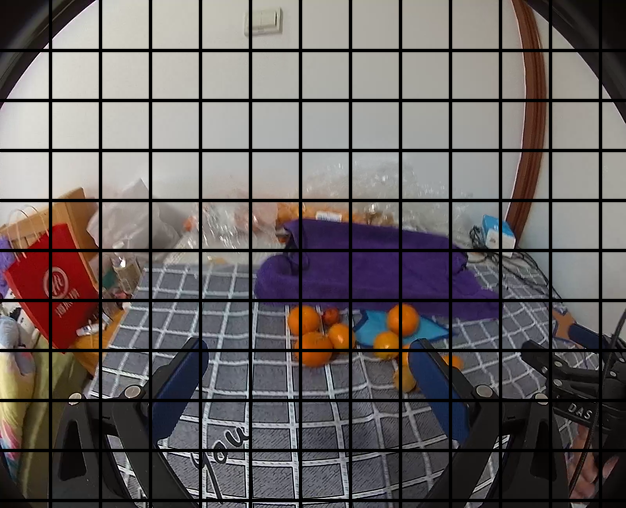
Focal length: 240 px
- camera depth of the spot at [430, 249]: 45.7 centimeters
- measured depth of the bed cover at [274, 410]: 20.5 centimeters
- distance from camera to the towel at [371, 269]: 40.2 centimeters
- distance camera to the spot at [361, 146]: 51.9 centimeters
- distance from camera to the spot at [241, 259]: 40.4 centimeters
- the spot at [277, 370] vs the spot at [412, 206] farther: the spot at [412, 206]
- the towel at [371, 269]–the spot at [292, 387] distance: 24.6 centimeters
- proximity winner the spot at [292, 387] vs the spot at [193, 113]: the spot at [292, 387]
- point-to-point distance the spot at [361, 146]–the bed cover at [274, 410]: 56.3 centimeters
